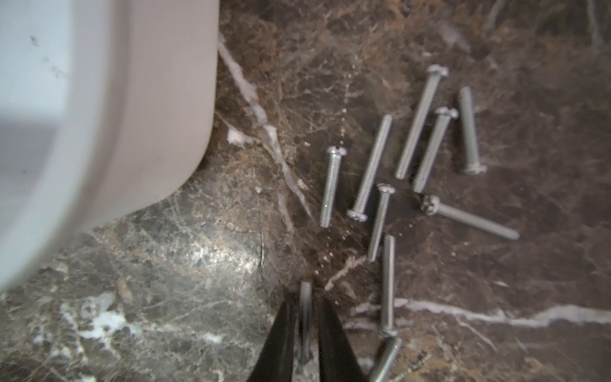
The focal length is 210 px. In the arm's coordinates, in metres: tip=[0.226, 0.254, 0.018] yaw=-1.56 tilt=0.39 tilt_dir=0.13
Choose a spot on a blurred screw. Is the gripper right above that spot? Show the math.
Blurred screw: pixel (306, 317)
Where the gripper would land: (304, 304)
Gap right in the picture ≈ 0.001 m
Gap up in the picture ≈ -0.007 m
Picture right, in the arm's axes = (cos(yaw), sin(yaw)) = (cos(-1.56), sin(-1.56)) = (0.011, -1.000)
Picture up, in the arm's axes = (-sin(yaw), cos(yaw)) = (1.000, 0.011)
Move = gap right · picture right + gap up · picture up = 0.001 · (0.011, -1.000) + (-0.007) · (1.000, 0.011) = (-0.007, -0.001) m
Target = tip + move = (0.226, 0.254) + (-0.007, -0.001) = (0.219, 0.253) m
Length of the move = √((-0.007)² + (-0.001)²) = 0.007 m
Lined up (within 0.02 m)? 0.007 < 0.02, so yes
